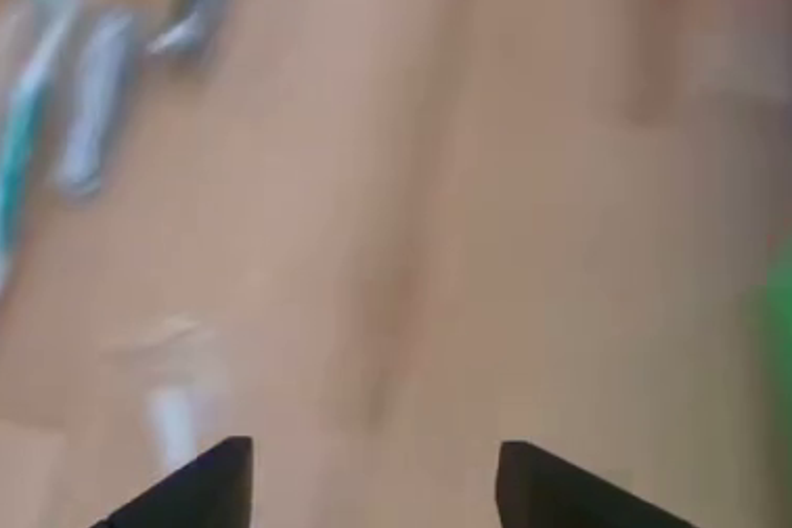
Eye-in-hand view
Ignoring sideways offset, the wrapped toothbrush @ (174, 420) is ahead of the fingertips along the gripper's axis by 8.7 centimeters.
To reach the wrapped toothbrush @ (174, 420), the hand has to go left.
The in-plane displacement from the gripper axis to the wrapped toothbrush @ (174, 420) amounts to 5.6 centimeters to the left and 3.6 centimeters down.
